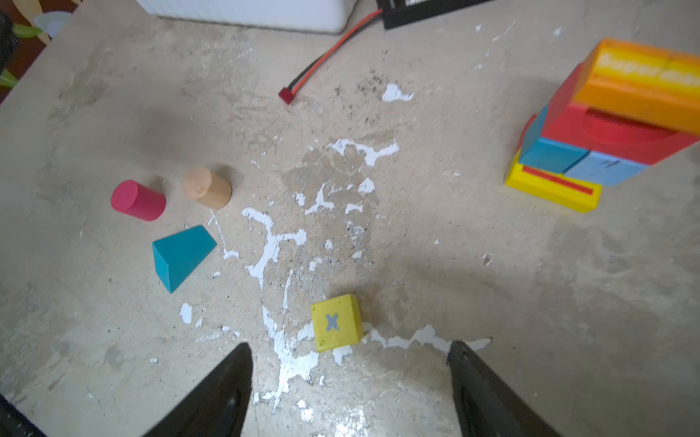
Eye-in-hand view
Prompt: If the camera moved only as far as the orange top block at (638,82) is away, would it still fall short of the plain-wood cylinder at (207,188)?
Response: yes

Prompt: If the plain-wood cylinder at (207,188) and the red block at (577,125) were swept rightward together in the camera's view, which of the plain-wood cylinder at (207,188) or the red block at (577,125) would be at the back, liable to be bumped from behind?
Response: the plain-wood cylinder

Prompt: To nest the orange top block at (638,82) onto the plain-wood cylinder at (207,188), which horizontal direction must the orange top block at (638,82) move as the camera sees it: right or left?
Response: left

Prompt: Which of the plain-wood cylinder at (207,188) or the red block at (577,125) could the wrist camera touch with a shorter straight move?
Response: the red block

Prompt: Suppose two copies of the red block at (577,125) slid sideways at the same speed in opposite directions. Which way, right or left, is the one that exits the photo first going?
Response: right

